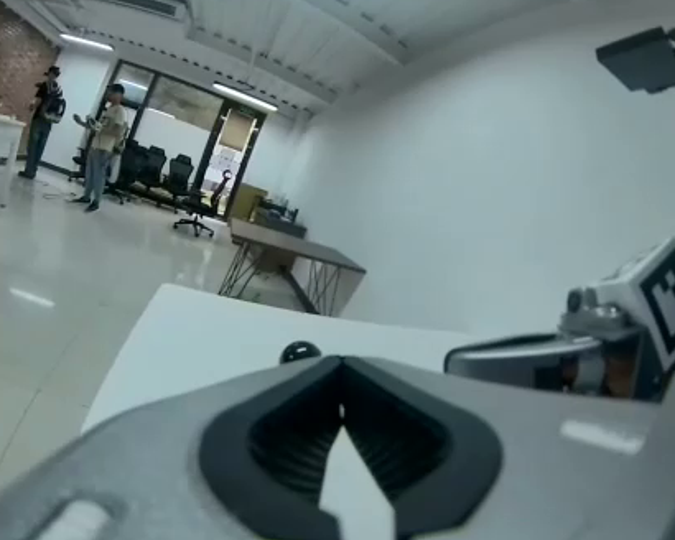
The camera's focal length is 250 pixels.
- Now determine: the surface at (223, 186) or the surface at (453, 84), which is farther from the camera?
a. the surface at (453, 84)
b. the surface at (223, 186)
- b. the surface at (223, 186)
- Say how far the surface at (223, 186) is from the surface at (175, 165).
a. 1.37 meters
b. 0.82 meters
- a. 1.37 meters
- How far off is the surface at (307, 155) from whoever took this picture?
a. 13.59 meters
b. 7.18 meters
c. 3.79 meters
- c. 3.79 meters
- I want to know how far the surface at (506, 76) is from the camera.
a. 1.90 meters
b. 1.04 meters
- b. 1.04 meters
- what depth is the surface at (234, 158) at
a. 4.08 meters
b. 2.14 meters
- a. 4.08 meters
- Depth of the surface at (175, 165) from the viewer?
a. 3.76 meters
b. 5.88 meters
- a. 3.76 meters
